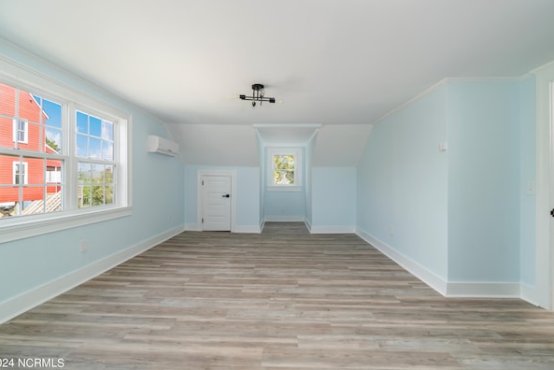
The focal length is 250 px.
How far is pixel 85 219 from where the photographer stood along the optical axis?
3063 millimetres

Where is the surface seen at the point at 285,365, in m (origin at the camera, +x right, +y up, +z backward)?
(0.06, -1.23, -1.72)

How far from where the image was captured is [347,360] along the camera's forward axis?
69.6 inches

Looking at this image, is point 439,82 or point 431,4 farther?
point 439,82

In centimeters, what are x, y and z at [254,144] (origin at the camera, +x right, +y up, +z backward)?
(-49, 90, -550)

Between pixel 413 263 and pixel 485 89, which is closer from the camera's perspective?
pixel 485 89

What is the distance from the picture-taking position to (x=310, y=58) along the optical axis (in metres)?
2.32

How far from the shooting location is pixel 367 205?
5.27 meters

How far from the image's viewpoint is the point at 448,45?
2.06 m

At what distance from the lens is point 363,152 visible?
18.1ft

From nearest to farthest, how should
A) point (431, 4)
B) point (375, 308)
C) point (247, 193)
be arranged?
point (431, 4) < point (375, 308) < point (247, 193)

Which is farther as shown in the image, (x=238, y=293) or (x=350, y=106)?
(x=350, y=106)

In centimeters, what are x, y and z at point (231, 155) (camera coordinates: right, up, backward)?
(-107, 70, -589)

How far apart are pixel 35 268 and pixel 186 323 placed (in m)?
1.63

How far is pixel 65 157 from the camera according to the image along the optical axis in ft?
9.53

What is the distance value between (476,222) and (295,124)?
330 centimetres

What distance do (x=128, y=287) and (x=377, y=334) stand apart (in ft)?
8.83

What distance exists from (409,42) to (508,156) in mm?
1831

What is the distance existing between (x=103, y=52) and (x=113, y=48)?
0.61ft

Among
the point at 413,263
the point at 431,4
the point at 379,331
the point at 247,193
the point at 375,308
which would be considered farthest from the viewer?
the point at 247,193

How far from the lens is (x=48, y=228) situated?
2.59 metres

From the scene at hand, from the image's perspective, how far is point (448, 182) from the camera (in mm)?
2754

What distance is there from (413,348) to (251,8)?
8.86 ft
